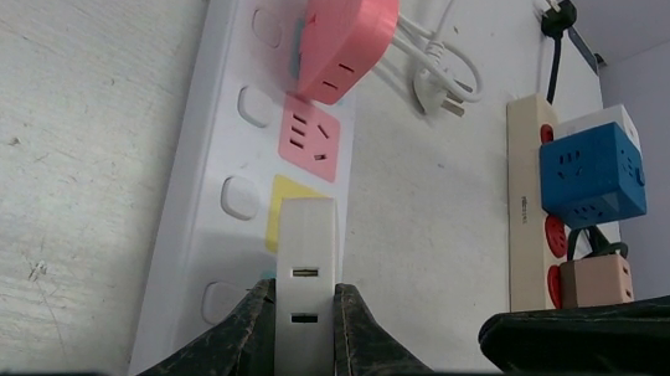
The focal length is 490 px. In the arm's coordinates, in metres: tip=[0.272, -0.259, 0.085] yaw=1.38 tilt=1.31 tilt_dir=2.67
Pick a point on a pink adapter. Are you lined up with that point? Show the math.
Pink adapter: at (352, 1)
Spot straight below the gripper: (229, 309)
Error right in the image ≈ 0.009 m
Error up in the image ≈ 0.110 m
Image right, in the arm's axes = (cos(yaw), sin(yaw)) = (cos(1.38), sin(1.38)) = (0.190, 0.982)
Image up, in the arm's axes = (-sin(yaw), cos(yaw)) = (-0.982, 0.190)
Move = error right × image right + error up × image up = 0.009 × (0.190, 0.982) + 0.110 × (-0.982, 0.190) = (-0.106, 0.030) m
Goal = tip + move = (0.272, -0.259) + (-0.106, 0.030) = (0.166, -0.229) m
Length of the move = √((-0.106)² + 0.030²) = 0.110 m
Lined up (within 0.02 m)? 0.110 ≥ 0.02, so no
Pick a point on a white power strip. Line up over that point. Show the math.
White power strip: at (231, 179)
Spot straight below the gripper: (229, 309)
Error right in the image ≈ -0.005 m
Error up in the image ≈ 0.049 m
Image right, in the arm's axes = (cos(yaw), sin(yaw)) = (cos(1.38), sin(1.38)) = (0.190, 0.982)
Image up, in the arm's axes = (-sin(yaw), cos(yaw)) = (-0.982, 0.190)
Move = error right × image right + error up × image up = -0.005 × (0.190, 0.982) + 0.049 × (-0.982, 0.190) = (-0.049, 0.004) m
Goal = tip + move = (0.272, -0.259) + (-0.049, 0.004) = (0.223, -0.255) m
Length of the move = √((-0.049)² + 0.004²) = 0.049 m
Already lined up (within 0.02 m)? 0.049 ≥ 0.02, so no
